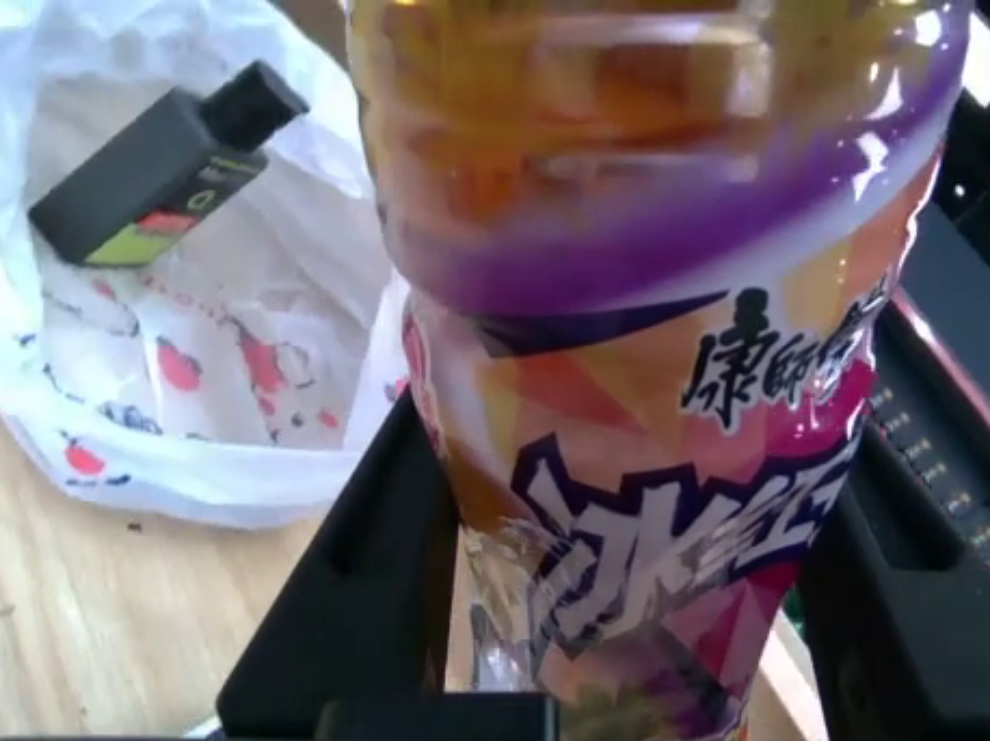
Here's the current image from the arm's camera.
Would you be wrong to say the white plastic shopping bag at (186,379) is in neither the centre nor the right of the picture? -> No
If an object at the centre and the white plastic shopping bag at (186,379) were listed from right to left, would the white plastic shopping bag at (186,379) be listed before or after the centre object? -> After
